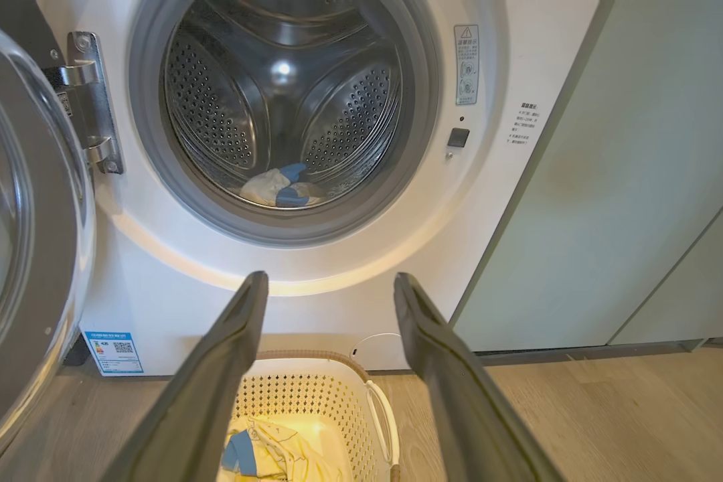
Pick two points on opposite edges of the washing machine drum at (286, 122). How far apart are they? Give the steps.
Physical size: about 28.0 cm
Edge pixels: (163, 122), (414, 122)
Size in the image = 414 - 163 = 251 px
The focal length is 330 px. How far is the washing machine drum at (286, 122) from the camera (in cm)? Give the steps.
Depth = focal length * physical size / size in the image = 330 * 28.0 / 251 = 36.8 cm
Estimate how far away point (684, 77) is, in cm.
36.3
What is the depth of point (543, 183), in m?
0.423
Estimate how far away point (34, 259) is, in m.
0.247
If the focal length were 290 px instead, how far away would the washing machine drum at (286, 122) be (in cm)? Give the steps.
Depth = focal length * physical size / size in the image = 290 * 28.0 / 251 = 32.4 cm
